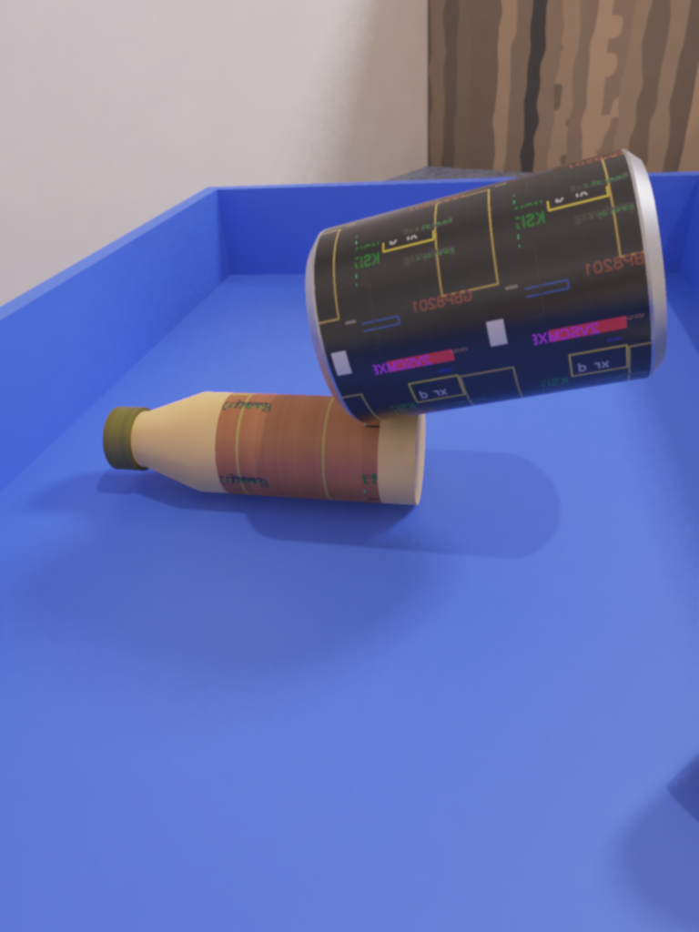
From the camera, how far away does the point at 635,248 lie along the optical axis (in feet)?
0.62

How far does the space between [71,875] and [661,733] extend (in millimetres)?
167

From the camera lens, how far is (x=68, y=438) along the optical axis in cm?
36.5

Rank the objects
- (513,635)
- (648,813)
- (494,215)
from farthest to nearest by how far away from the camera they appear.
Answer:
1. (513,635)
2. (494,215)
3. (648,813)

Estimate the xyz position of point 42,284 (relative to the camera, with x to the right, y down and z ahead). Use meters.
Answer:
(-0.167, -0.099, 0.363)

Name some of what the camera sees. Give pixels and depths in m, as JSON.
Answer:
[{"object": "can", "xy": [492, 293], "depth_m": 0.202}]

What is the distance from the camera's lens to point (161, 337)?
18.77 inches

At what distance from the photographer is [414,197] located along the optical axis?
53.1cm

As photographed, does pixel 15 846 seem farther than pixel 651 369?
No

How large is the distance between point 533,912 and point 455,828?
0.03 meters

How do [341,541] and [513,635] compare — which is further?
[341,541]

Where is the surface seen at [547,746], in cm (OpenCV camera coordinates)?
(5.8, 8.2, 19.3)

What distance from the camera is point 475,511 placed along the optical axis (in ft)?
0.94

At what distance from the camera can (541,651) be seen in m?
0.22

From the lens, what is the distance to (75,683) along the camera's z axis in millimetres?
224

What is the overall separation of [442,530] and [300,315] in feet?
0.90

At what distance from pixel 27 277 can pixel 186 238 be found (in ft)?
0.57

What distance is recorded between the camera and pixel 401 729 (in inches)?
7.92
